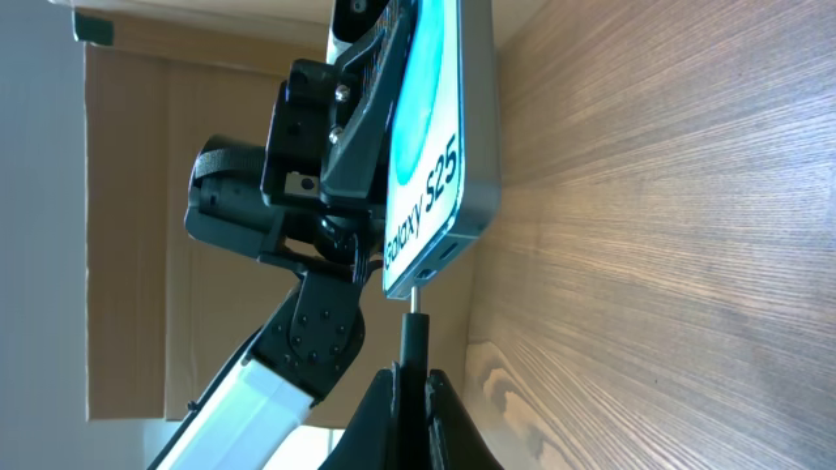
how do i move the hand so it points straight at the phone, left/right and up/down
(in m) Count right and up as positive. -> [0.005, 0.044]
